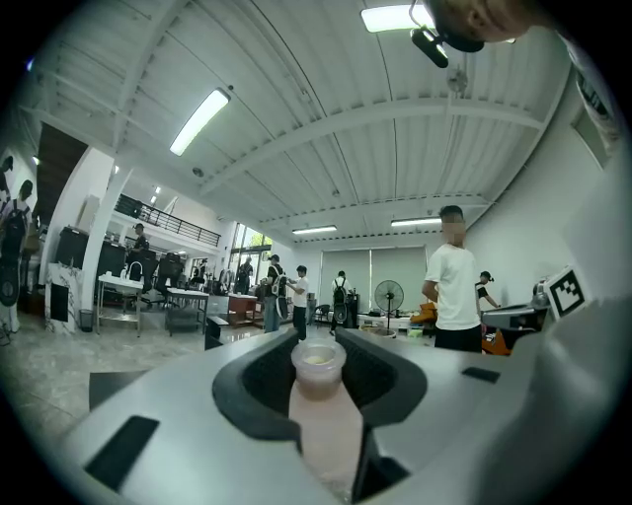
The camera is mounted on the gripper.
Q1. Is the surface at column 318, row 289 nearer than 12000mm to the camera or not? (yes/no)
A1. Yes.

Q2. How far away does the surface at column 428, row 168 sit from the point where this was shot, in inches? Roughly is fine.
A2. 78in.

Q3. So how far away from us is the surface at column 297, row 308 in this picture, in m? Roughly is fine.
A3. 3.28m.

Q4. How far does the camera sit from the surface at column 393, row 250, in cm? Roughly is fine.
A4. 495cm.

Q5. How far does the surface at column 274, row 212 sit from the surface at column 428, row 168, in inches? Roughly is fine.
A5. 145in.

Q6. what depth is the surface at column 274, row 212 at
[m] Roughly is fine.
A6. 4.00m.

